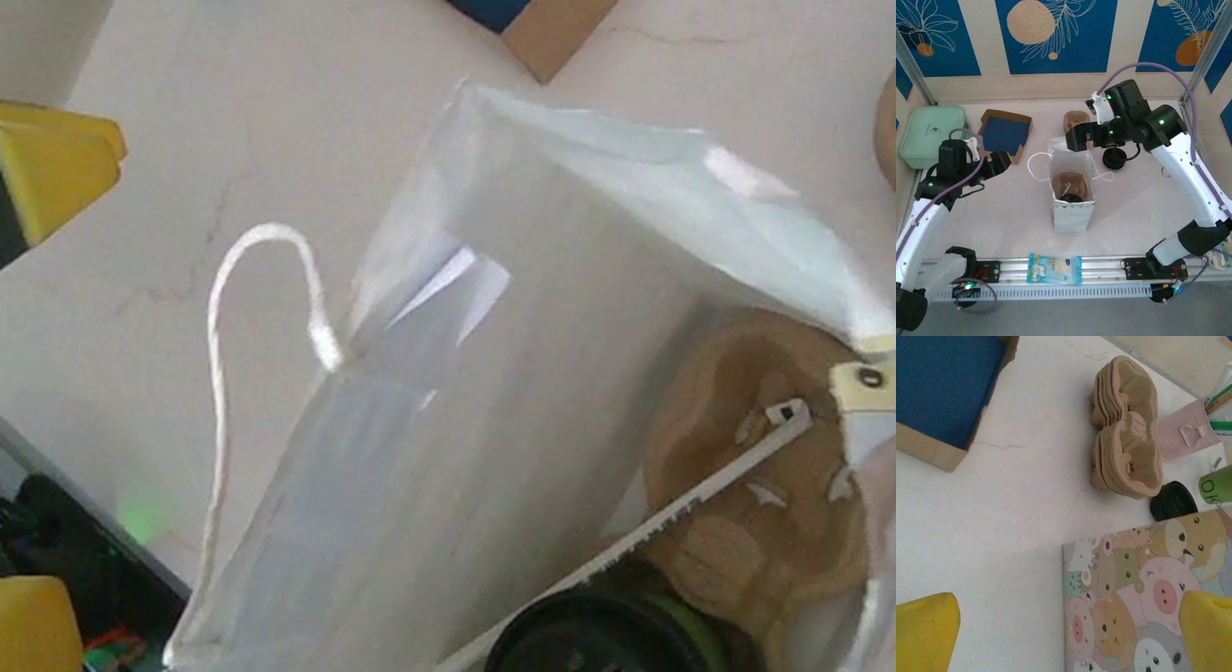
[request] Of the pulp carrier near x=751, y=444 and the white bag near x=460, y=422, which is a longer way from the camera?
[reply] pulp carrier
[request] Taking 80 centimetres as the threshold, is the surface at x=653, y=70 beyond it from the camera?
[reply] no
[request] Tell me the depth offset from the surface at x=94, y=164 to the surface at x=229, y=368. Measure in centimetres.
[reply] 29.8
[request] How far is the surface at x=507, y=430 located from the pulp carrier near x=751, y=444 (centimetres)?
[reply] 15.1
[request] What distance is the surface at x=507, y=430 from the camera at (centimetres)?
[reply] 30.1
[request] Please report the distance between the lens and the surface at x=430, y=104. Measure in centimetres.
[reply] 52.3
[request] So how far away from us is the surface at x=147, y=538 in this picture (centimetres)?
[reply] 57.9
